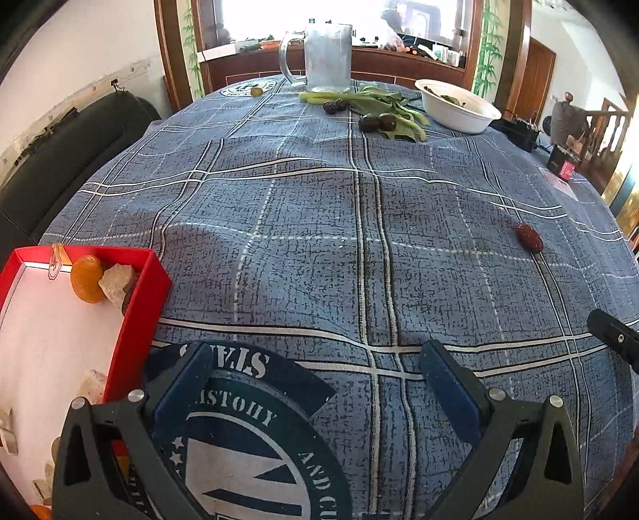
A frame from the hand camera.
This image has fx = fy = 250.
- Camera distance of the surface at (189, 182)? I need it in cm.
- 19 cm.
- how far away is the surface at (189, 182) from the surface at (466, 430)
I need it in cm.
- 25 cm.
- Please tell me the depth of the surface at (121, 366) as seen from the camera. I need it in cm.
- 8 cm.
